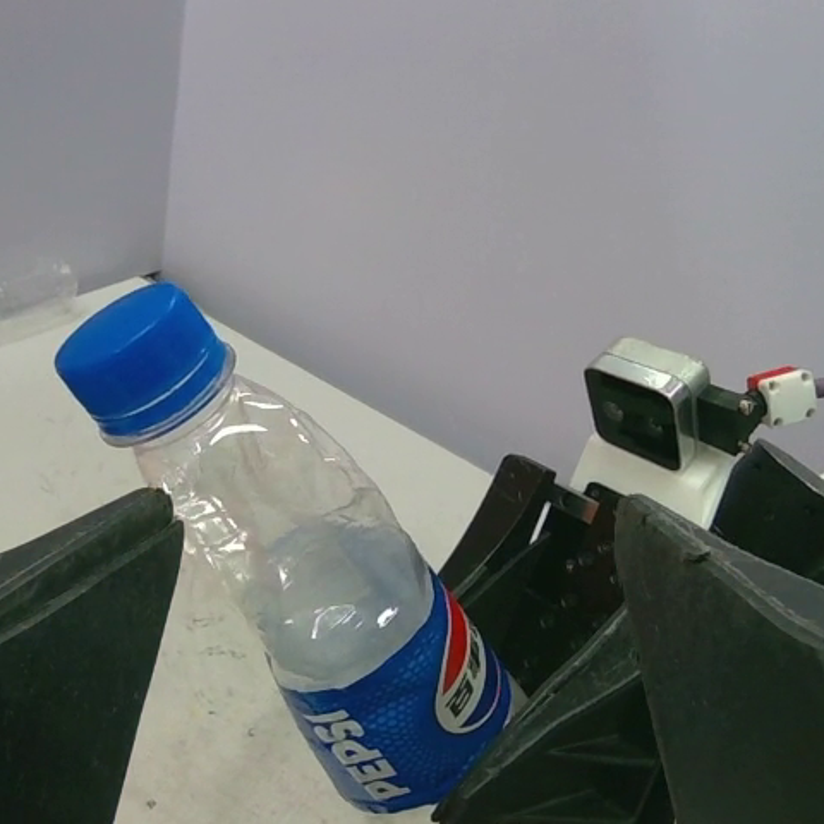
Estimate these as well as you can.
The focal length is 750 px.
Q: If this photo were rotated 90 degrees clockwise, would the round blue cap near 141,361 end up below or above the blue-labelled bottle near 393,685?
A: above
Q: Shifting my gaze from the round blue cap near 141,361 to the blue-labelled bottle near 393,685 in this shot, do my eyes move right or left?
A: right
